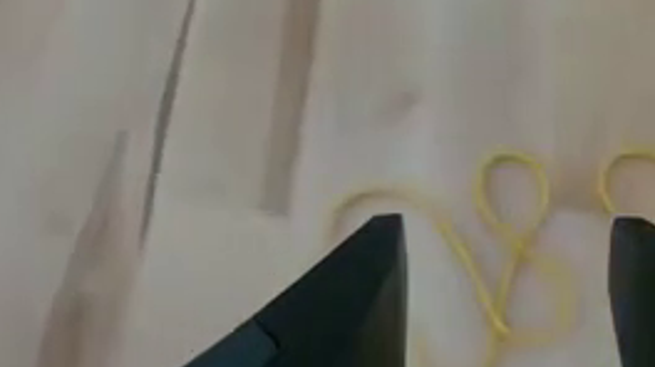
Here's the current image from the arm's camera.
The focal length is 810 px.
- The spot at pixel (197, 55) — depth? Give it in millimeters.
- about 280 millimeters
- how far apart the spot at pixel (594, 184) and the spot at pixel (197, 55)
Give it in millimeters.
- about 143 millimeters
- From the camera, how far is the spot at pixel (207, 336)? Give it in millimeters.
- about 258 millimeters
